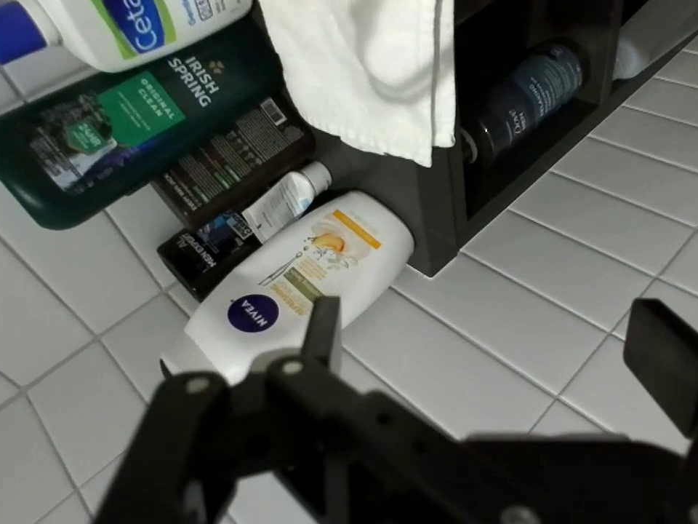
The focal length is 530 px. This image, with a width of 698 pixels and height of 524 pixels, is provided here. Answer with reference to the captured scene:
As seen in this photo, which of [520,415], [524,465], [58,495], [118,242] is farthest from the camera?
[118,242]

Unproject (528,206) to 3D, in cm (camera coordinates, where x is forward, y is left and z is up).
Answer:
(53.1, -18.3, 5.7)

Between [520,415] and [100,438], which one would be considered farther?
[100,438]

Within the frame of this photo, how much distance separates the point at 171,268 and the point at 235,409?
0.43 meters

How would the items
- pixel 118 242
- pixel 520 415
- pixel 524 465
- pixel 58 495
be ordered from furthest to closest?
pixel 118 242 > pixel 58 495 > pixel 520 415 > pixel 524 465

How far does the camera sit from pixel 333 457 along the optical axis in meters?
0.10

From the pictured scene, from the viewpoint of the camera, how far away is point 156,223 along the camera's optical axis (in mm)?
512

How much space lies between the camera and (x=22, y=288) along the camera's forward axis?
45.8 cm

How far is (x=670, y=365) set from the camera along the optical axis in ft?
0.43

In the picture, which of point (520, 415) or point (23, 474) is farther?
point (23, 474)

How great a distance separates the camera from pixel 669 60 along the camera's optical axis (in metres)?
0.65

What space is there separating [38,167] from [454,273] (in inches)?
13.30

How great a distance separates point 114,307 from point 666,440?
47.8 centimetres

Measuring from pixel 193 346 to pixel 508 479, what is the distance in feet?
1.27

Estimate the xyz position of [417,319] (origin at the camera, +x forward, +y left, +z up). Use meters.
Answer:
(0.469, -0.061, -0.051)

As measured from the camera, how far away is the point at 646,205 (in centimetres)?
49.9

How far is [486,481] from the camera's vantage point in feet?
0.24

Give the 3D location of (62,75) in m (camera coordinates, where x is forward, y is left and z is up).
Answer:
(0.417, 0.214, 0.140)

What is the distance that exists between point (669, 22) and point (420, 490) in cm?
69.3

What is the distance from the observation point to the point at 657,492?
8.0 centimetres

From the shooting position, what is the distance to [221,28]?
1.407 ft

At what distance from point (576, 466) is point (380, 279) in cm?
36.4

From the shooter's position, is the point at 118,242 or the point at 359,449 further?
the point at 118,242
